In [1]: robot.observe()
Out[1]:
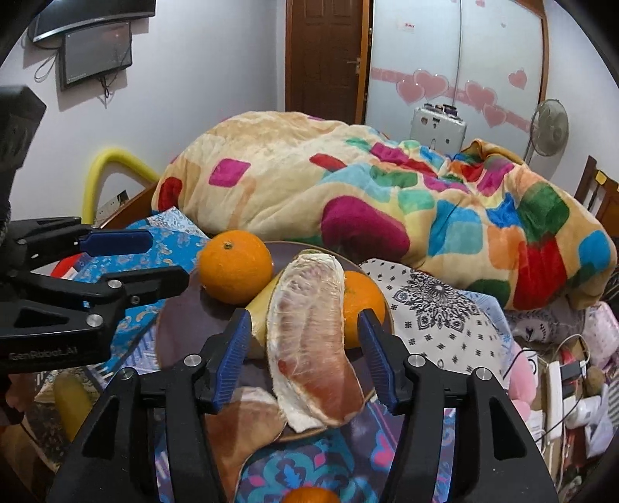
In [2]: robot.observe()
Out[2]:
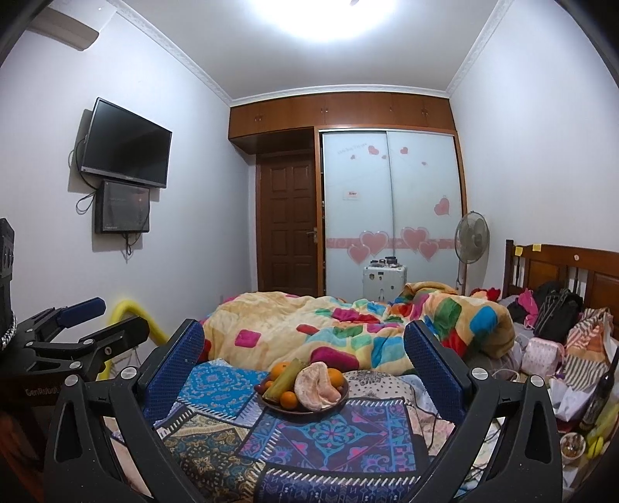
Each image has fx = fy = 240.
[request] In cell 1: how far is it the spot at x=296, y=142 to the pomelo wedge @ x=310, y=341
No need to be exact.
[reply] Around 66 cm, point to point.
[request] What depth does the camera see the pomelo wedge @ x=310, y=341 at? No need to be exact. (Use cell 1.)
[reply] 13 cm or so.
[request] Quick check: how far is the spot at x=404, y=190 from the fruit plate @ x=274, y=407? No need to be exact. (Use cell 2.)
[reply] Just about 224 cm.
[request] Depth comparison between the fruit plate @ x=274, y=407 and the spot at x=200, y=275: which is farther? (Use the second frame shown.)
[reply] The spot at x=200, y=275 is further.
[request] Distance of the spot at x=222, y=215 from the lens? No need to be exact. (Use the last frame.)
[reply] Depth: 243 cm.
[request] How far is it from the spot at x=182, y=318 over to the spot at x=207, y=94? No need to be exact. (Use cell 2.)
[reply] They're about 215 cm apart.
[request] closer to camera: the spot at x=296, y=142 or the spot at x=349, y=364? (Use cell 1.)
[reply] It's the spot at x=349, y=364.
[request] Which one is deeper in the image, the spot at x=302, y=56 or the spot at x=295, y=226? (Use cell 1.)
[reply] The spot at x=302, y=56, I'd say.
